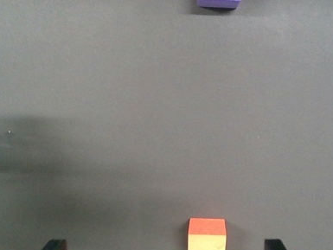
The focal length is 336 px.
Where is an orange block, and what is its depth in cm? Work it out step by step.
Location: (208, 244)
Edge pixels: (187, 245), (226, 245)
Apparent size = 226 - 187 = 39 px
True size ≈ 6.1 cm
Distance from the camera = focal length * true size / apparent size = 336 * 6.1 / 39 = 52.6 cm
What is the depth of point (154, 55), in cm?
54.1
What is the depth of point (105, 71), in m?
0.552
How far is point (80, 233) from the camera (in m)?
0.607
